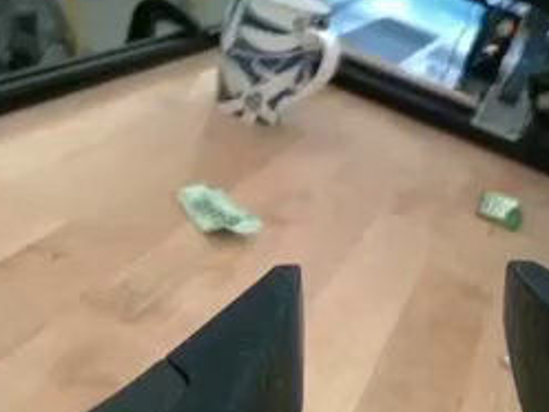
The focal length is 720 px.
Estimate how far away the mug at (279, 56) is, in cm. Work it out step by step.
Real size ≈ 9.7 cm
Opposite edges: (222, 42), (335, 71)
Apparent size = √((335 − 222)² + (71 − 42)²) = 117 px
Depth = focal length × real size ÷ apparent size = 720 × 9.7 ÷ 117 = 59.7 cm
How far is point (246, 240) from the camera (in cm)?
44.5
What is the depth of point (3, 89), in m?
0.491
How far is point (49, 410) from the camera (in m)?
0.283
